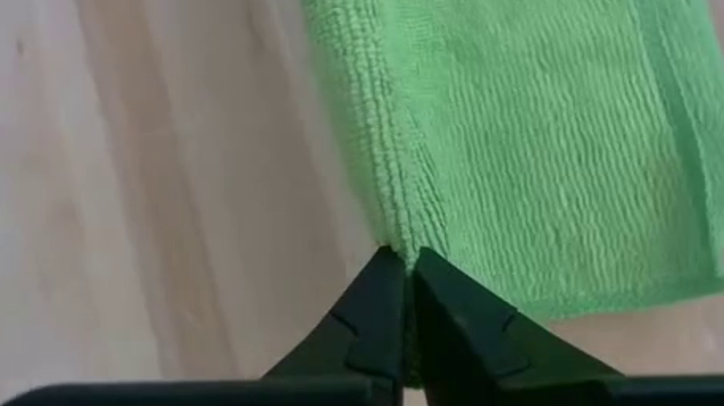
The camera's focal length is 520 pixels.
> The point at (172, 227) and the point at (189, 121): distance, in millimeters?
37mm.
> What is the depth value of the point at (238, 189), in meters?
0.171m.
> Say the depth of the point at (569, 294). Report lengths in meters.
0.140m.
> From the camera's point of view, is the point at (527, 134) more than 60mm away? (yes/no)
Yes.
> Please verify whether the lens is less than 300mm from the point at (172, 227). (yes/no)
Yes.
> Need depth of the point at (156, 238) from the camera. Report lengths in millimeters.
176mm.
